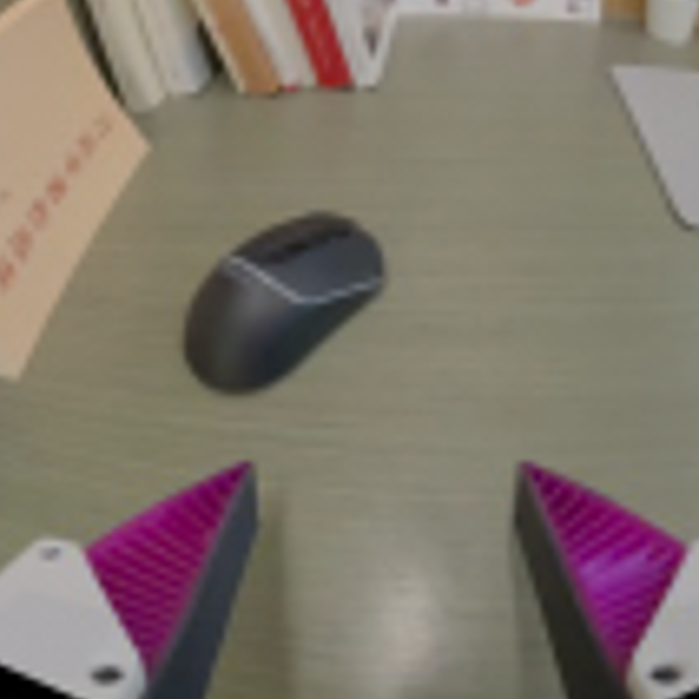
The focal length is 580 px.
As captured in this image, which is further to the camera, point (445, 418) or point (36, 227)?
point (36, 227)

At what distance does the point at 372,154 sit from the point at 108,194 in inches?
7.21

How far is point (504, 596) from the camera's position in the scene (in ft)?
0.66

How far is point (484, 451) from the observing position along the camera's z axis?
237 millimetres

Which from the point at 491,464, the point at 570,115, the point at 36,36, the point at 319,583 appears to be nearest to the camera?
the point at 319,583

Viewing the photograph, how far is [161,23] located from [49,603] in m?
0.43

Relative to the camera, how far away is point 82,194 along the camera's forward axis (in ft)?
1.11

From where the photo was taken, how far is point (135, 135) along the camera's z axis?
0.39 m

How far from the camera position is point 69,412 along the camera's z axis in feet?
0.88

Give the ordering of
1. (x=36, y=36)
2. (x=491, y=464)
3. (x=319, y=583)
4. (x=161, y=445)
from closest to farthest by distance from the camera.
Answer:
(x=319, y=583) < (x=491, y=464) < (x=161, y=445) < (x=36, y=36)

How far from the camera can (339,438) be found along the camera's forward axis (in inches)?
9.81

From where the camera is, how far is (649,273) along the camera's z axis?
0.28 meters

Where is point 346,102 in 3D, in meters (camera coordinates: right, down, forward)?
(-0.004, -0.184, 0.405)

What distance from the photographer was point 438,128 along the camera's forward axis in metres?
0.37

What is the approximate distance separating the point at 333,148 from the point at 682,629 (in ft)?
1.17

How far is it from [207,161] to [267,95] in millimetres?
90

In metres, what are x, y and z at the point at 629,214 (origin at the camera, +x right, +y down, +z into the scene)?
(0.167, -0.076, 0.308)

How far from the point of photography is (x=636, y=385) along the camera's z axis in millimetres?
244

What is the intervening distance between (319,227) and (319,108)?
0.560 ft

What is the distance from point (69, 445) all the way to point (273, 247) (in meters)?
0.14

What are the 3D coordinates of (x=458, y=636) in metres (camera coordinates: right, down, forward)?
(0.038, 0.109, 0.194)

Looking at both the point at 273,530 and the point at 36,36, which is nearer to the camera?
the point at 273,530

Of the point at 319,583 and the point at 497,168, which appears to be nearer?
the point at 319,583
